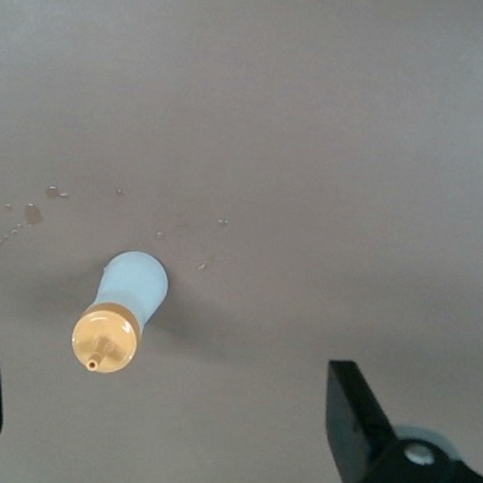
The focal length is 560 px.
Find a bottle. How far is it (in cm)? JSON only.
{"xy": [132, 288], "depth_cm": 51.8}
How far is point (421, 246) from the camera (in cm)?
58.9
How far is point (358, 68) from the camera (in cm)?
57.4
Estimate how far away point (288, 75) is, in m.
0.58
